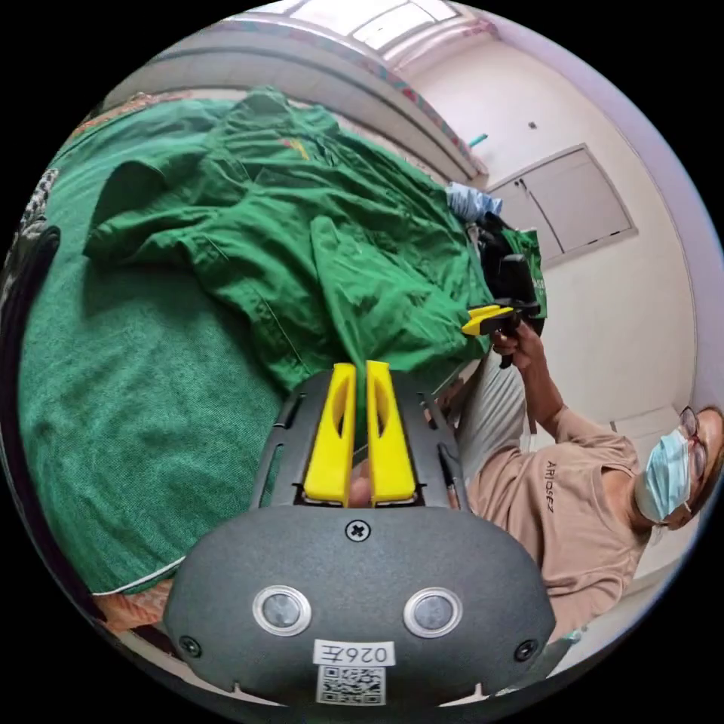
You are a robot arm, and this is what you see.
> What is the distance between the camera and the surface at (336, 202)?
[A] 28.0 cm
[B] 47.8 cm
A
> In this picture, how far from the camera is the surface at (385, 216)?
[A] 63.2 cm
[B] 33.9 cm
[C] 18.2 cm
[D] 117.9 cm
B
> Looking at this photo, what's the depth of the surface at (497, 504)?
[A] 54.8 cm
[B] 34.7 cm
B
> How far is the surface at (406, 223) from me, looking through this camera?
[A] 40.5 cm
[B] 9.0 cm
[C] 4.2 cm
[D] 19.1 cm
A
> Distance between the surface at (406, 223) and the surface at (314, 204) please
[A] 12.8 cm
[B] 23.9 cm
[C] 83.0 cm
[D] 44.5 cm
B
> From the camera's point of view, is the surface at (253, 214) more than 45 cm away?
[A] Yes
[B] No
B
